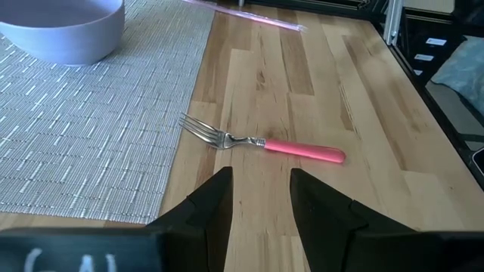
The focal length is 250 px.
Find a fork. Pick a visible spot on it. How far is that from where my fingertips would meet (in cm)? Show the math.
Where the fingertips would meet: pixel (266, 182), depth ≈ 11.0 cm
Fork: pixel (261, 142), depth ≈ 28.7 cm
Ahead = object depth − fingertip depth = 28.7 − 11.0 = 17.7 cm
Right of the fingertips ≈ 1.0 cm
Down from the fingertips ≈ -1.5 cm
Total distance = √(ahead² + right² + down²) = √(17.7² + 1.0² + (-1.5)²) = 17.8 cm
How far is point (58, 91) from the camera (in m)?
0.31
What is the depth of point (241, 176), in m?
0.26
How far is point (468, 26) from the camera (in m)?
0.57
